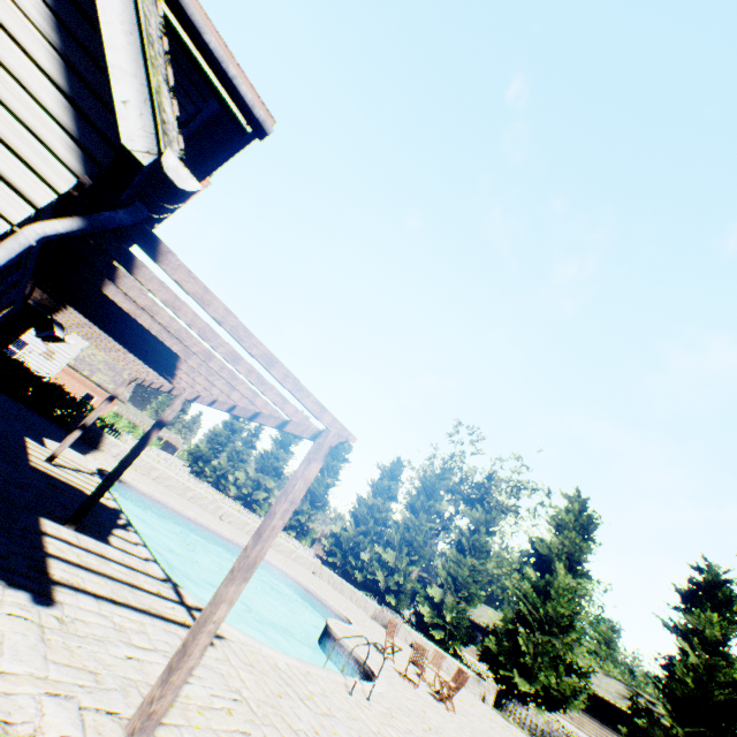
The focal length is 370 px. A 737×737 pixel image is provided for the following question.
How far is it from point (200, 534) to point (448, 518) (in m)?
27.6

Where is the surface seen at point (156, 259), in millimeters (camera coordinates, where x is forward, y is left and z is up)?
(2955, 1704, 873)

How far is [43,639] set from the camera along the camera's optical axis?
3465 mm

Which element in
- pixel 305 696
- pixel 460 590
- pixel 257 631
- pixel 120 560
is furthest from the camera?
pixel 460 590

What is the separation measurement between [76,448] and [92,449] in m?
2.97

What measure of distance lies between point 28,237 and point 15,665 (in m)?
3.38

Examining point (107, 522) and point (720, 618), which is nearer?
point (107, 522)

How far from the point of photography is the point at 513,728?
54.3 ft

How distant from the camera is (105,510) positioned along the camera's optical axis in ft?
29.4

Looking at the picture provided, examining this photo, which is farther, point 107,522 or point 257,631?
point 257,631

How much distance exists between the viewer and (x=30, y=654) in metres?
3.20

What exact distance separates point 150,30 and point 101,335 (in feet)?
24.0

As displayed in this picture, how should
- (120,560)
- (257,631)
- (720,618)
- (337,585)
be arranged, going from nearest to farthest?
1. (120,560)
2. (257,631)
3. (720,618)
4. (337,585)

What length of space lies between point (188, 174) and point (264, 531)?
321 centimetres

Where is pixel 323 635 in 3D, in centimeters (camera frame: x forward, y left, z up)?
(1286, 159, -930)

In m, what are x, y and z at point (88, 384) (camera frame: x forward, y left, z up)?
(41.56, 31.63, -1.75)

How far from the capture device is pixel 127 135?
2283 mm

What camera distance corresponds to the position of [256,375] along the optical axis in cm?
448

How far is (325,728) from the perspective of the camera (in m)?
5.30

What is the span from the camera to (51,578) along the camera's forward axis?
4.56 m

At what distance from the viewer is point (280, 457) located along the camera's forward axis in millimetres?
43656

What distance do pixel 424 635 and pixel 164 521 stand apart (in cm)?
1972

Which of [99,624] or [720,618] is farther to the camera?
[720,618]
